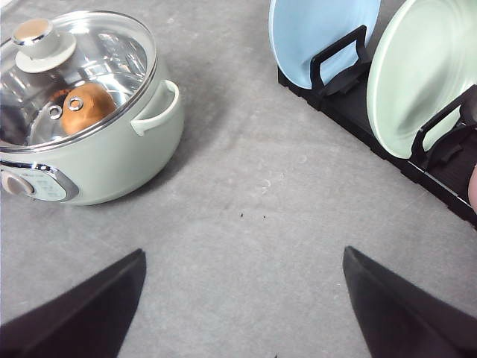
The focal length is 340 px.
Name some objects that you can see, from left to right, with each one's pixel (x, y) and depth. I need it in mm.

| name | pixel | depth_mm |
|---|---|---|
| orange round food | [87, 104] | 428 |
| light blue plate | [299, 30] | 472 |
| light green plate | [425, 57] | 404 |
| black dish rack | [446, 171] | 428 |

